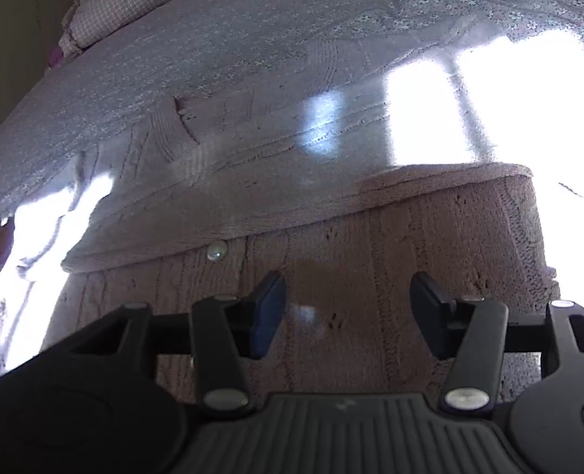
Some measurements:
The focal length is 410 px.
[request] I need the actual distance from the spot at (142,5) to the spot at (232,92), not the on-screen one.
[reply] 27.9 in
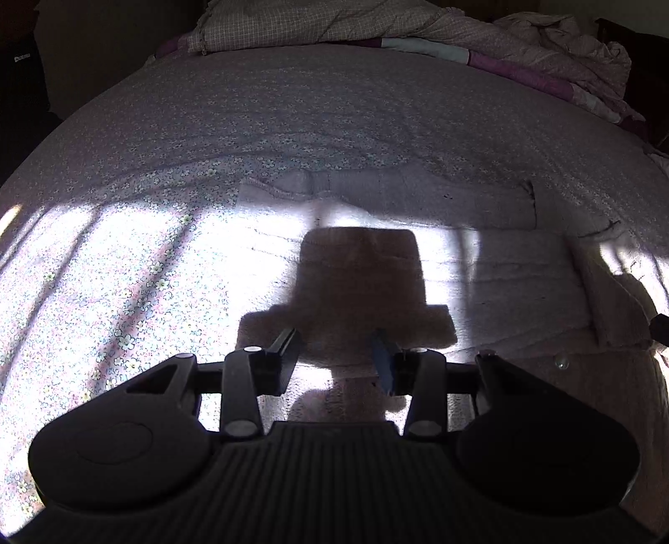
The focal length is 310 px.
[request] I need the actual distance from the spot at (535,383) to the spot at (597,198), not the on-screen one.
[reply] 17.5 in
